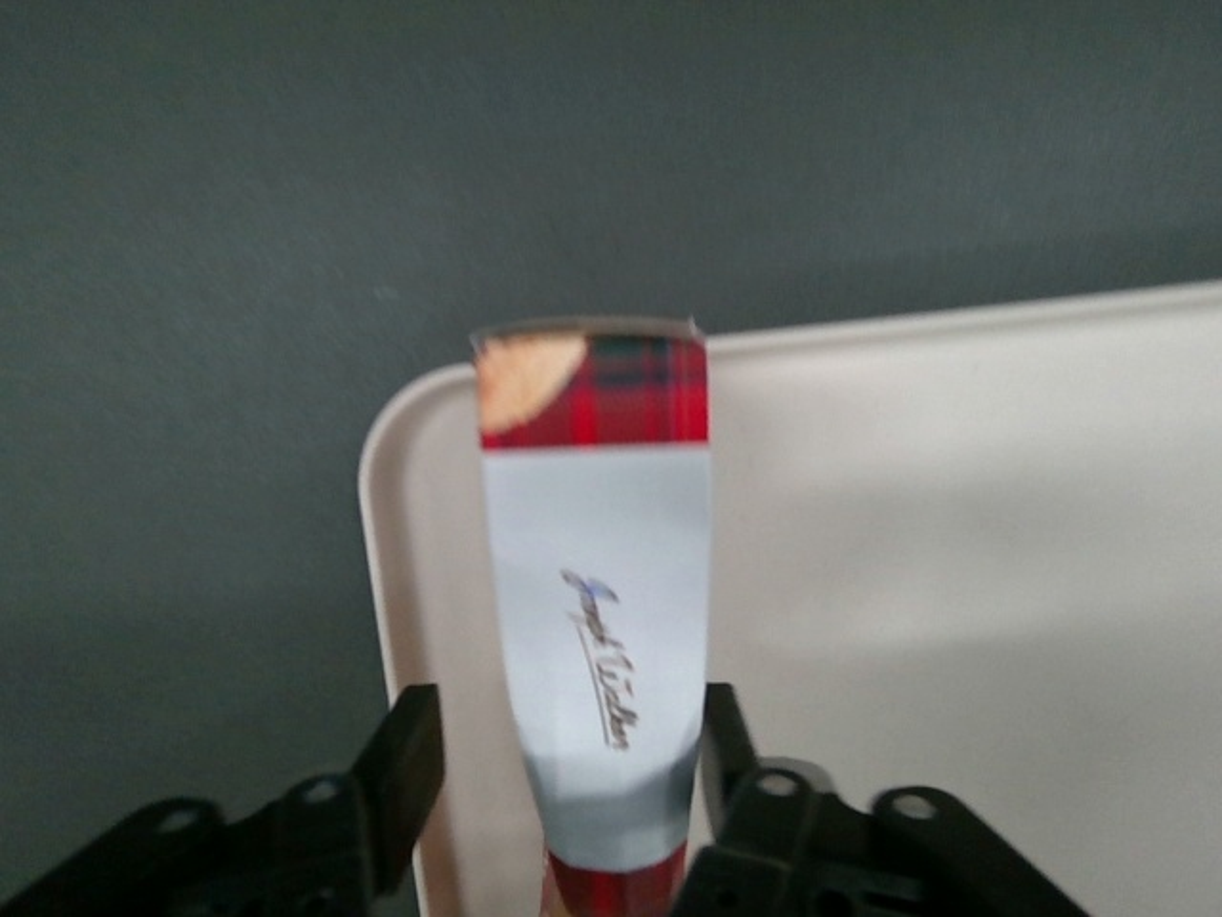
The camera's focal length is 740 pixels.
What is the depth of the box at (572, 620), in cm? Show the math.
Real size ≈ 3.6 cm
Edge pixels: (499, 625), (707, 611)
Size in pixels = √((707 − 499)² + (625 − 611)²) = 208 px
Distance from the camera = focal length × real size ÷ size in pixels = 740 × 3.6 ÷ 208 = 12.8 cm
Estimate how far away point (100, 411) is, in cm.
20.4
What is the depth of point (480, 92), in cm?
19.6
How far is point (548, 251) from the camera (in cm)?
20.0
